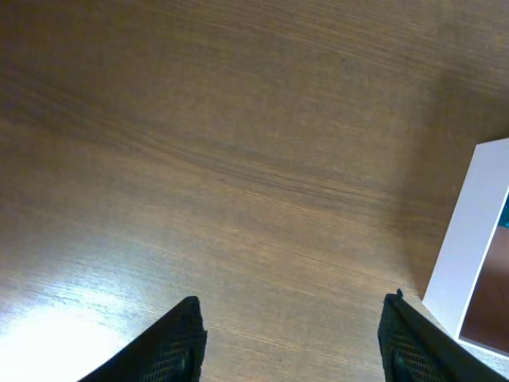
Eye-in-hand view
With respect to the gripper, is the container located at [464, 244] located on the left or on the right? right
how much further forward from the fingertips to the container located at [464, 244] 8.3 in
